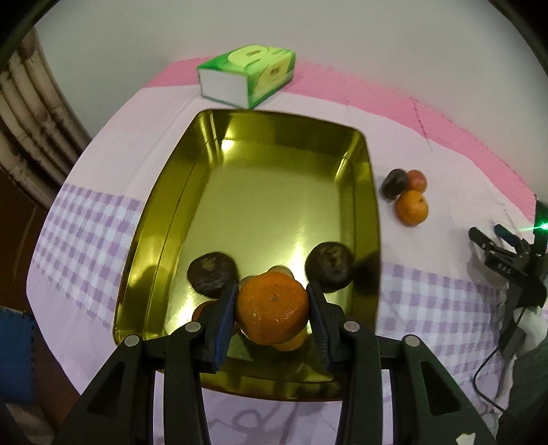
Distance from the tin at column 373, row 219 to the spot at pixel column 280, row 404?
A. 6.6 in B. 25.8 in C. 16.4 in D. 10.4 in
A
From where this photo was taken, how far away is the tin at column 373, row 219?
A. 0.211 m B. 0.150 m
B
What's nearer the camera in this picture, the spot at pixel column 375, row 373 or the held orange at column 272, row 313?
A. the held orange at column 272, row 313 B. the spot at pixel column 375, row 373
B
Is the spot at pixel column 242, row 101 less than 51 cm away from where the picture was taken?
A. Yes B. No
A
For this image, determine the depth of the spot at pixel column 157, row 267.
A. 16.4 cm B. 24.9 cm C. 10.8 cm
A
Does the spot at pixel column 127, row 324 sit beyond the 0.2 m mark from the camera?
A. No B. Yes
A
